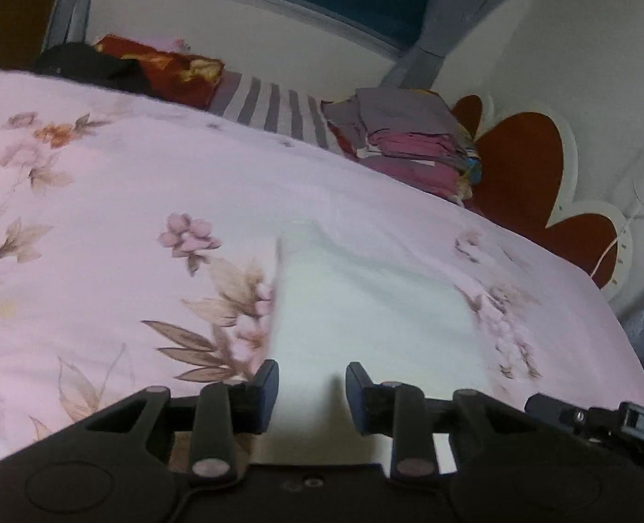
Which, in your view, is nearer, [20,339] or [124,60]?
[20,339]

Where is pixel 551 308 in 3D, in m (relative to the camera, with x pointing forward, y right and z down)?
(0.518, 0.410, 0.075)

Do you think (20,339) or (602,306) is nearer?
(20,339)

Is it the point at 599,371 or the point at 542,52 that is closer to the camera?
the point at 599,371

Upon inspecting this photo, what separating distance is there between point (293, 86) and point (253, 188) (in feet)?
5.09

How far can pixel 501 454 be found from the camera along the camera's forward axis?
2.28 inches

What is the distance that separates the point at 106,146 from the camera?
0.30 meters

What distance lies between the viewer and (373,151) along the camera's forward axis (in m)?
1.29

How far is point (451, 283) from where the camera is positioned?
0.41 m

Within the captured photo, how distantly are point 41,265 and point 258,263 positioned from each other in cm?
17.5

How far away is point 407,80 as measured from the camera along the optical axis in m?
1.63

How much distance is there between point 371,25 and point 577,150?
1177 millimetres

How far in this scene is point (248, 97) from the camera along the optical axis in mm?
1327

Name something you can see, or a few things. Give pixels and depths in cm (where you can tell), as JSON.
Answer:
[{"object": "small cream-white garment", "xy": [369, 306]}, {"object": "pink floral bedsheet", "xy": [104, 230], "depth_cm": 23.3}]

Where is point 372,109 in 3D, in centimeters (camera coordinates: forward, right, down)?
(143.1, 22.5, -67.9)

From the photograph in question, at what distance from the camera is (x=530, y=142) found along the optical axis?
3.990ft

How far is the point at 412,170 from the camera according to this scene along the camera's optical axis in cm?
126.6

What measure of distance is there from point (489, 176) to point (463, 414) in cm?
156.0
